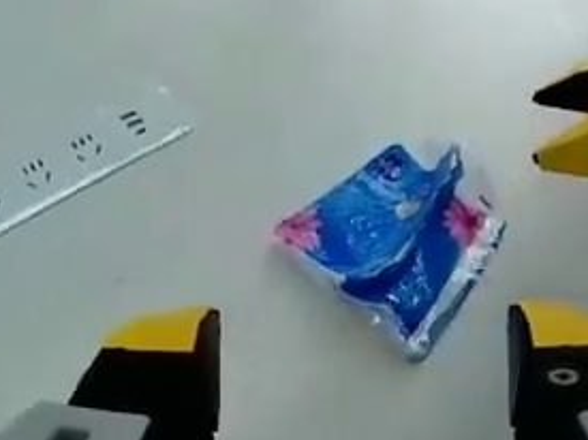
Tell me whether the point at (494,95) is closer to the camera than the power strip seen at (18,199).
No.
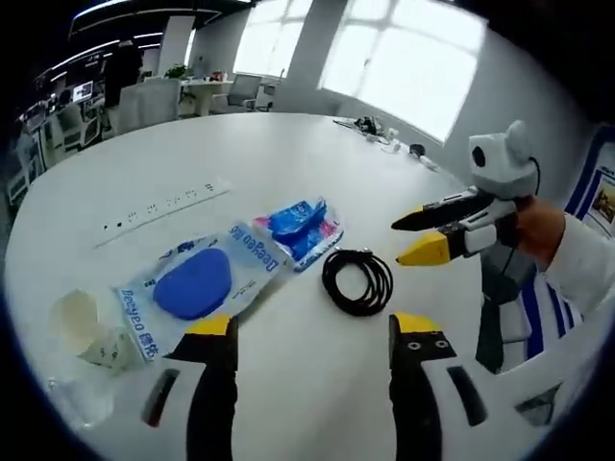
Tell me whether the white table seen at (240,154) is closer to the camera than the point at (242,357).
No.
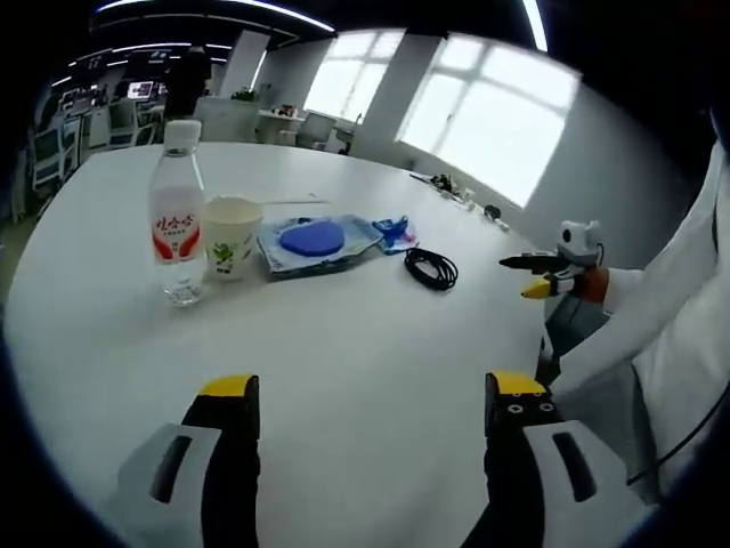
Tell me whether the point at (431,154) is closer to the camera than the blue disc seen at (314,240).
No.
